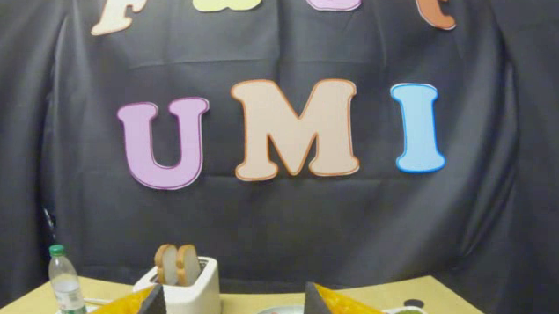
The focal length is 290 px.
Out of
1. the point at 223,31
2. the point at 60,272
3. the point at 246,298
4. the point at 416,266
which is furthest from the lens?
the point at 223,31

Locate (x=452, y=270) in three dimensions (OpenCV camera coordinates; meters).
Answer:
(0.578, 0.399, 0.739)

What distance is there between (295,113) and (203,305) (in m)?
0.599

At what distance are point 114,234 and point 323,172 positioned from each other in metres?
0.694

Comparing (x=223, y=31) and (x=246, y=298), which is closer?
(x=246, y=298)

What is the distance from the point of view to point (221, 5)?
0.823m

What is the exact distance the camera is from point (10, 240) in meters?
0.614

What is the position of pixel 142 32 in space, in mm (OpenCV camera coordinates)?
(-453, -508, 826)

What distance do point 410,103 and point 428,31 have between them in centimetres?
32.8

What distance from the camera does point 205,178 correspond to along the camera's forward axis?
0.797 meters

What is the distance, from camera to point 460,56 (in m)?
0.777

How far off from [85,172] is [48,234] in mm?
333

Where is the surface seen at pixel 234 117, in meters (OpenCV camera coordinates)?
(-0.125, -0.129, 0.802)

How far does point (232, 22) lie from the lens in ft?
2.672

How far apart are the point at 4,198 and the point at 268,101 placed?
3.144ft

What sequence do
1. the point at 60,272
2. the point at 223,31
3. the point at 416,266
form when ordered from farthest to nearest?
the point at 223,31, the point at 416,266, the point at 60,272

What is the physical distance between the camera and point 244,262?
2.572 ft

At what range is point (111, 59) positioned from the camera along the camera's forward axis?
825 mm

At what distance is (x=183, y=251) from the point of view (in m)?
0.506

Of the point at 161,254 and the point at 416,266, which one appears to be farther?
the point at 416,266

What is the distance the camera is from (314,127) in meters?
0.791

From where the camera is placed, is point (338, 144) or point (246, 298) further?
point (338, 144)

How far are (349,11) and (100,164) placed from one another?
990 millimetres
